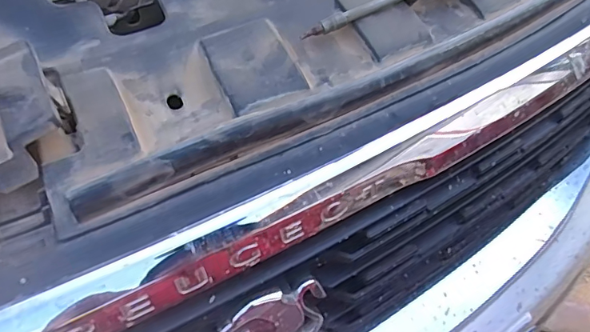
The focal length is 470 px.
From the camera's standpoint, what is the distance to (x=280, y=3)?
1.092 feet

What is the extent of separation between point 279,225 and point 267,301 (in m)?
0.050

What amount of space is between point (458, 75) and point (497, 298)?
207mm

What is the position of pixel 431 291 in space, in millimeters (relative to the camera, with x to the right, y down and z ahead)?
(116, 105, 405)

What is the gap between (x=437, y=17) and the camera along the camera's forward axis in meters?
0.355

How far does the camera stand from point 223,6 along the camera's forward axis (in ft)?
1.083

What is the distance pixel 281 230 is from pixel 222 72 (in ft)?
0.352

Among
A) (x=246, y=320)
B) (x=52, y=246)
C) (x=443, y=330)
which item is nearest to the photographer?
(x=52, y=246)

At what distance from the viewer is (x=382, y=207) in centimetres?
30.1

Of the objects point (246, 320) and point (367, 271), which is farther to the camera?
point (367, 271)

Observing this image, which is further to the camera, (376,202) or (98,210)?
(376,202)

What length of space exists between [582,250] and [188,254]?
393 millimetres

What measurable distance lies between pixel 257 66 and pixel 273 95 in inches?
0.91

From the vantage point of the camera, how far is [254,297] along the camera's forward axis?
0.933 ft

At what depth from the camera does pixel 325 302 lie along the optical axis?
332 mm

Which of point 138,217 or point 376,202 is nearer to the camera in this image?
point 138,217

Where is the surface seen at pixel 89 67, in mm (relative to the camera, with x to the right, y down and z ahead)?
(-124, -61, 294)

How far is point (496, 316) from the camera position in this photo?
15.95 inches

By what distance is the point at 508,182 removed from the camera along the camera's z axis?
37.4cm

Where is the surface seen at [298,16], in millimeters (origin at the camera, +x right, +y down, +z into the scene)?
(3, -107, 330)

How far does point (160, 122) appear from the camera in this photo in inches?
11.45

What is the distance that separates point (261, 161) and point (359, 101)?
0.072 meters

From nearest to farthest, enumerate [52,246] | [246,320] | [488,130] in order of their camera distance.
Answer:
[52,246]
[246,320]
[488,130]
